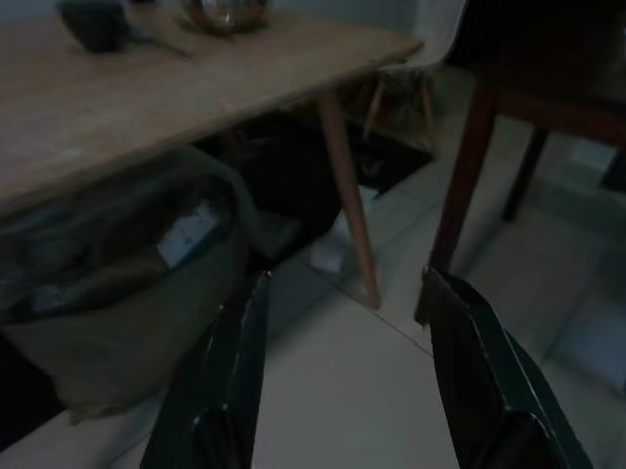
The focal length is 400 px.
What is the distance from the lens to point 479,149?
0.700 m

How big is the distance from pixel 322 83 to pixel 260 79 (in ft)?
0.257

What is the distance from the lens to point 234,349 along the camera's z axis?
7.6 centimetres

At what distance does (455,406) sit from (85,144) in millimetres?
394

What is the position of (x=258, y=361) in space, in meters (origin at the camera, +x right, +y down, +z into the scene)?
(-0.013, 0.030, 0.092)

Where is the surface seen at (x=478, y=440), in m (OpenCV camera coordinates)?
(0.030, 0.038, 0.073)

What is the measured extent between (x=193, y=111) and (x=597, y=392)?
995mm

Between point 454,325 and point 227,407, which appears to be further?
point 454,325

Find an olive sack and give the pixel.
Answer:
(118, 294)

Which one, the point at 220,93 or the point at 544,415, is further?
the point at 220,93

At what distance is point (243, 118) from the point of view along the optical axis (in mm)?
418

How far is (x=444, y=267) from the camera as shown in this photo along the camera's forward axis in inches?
33.60

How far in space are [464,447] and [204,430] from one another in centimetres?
5.1

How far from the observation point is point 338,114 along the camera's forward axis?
0.750m

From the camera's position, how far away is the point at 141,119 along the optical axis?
1.337 ft

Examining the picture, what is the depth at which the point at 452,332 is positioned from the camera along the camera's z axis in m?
0.090

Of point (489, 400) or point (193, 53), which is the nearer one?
point (489, 400)

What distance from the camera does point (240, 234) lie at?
0.892 m
